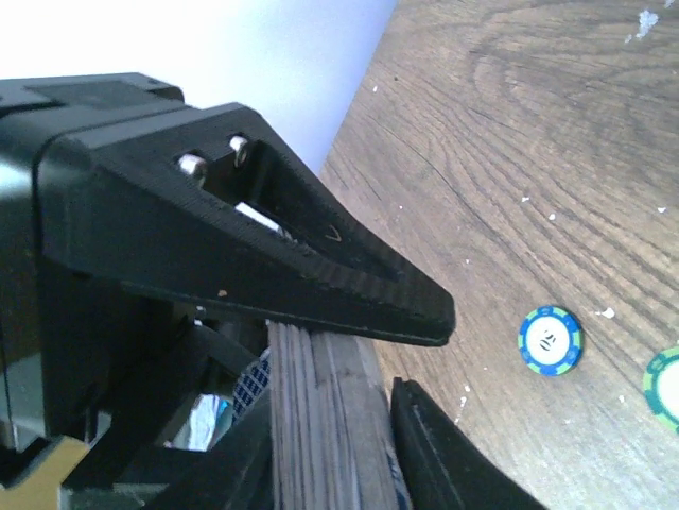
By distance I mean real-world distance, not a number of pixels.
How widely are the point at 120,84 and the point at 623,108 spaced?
254 mm

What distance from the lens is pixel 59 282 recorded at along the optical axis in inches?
2.98

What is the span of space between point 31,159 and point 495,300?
0.27 meters

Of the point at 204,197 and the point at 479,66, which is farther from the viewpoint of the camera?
the point at 479,66

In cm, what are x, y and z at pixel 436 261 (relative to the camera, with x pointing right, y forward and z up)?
(8.3, 34.5, -0.6)

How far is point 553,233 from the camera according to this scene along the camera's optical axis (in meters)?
0.25

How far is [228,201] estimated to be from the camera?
0.10m

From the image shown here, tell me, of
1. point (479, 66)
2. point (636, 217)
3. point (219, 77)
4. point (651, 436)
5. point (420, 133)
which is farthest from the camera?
point (219, 77)

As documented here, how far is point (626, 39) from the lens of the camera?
237 mm

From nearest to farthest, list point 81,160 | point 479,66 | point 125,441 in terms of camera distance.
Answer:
point 81,160, point 125,441, point 479,66

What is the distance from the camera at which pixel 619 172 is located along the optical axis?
22.5 centimetres

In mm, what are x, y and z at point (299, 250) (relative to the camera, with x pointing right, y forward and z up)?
(-7, 81, 1)

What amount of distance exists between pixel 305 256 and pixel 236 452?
3.6cm

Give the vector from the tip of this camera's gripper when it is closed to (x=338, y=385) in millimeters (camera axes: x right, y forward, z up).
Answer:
(-1, -13, 9)

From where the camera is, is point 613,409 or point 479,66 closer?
point 613,409

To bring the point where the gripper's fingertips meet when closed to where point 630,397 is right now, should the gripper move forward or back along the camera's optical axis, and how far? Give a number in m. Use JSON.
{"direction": "forward", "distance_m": 0.103}

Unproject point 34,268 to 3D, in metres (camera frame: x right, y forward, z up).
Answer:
(-0.051, 0.069, -0.002)

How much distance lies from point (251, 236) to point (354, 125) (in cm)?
49.9

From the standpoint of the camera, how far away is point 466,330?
30.1 cm

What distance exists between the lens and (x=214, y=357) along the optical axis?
5.57 inches

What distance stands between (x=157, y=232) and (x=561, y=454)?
0.24m

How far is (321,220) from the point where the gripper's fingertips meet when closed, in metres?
0.04

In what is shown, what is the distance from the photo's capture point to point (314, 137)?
65.7 cm

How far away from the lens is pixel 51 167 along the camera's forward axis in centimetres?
6.1

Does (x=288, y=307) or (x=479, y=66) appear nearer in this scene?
(x=288, y=307)

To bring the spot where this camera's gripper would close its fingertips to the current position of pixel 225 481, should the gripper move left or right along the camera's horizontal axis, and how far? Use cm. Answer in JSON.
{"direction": "left", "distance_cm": 1.8}

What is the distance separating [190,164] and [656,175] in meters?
0.23
